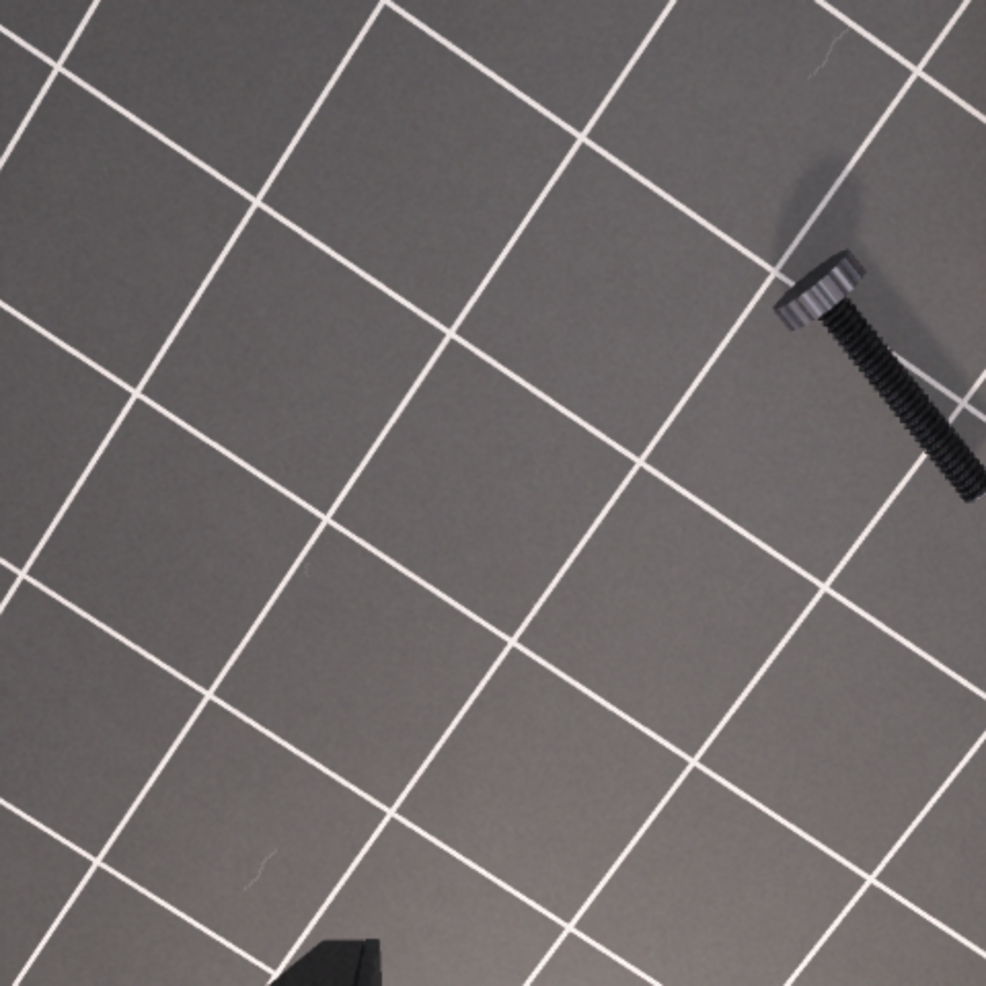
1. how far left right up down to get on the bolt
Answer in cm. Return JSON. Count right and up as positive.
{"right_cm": 3.5, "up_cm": 3.5}
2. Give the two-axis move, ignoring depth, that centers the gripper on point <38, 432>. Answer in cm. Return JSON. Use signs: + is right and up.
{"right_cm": -9.8, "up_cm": 2.3}
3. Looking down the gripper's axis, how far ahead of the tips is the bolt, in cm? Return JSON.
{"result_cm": 11.0}
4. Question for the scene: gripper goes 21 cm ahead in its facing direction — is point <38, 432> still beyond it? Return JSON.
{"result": false}
